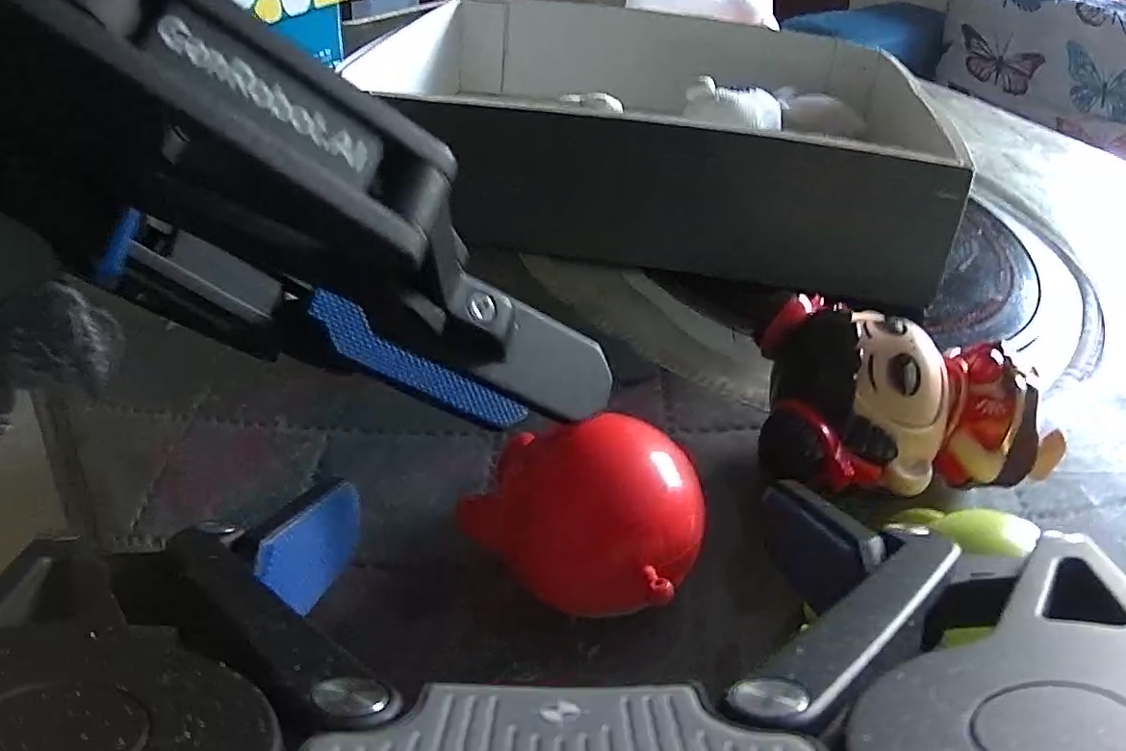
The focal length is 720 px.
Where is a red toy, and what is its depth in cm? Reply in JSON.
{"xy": [595, 511], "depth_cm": 15.0}
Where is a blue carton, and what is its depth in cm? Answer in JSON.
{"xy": [300, 2], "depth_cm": 48.7}
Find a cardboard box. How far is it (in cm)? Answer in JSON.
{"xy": [658, 189], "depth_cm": 27.9}
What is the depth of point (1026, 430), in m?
0.172
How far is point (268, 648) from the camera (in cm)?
6.4
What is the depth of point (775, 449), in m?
0.178
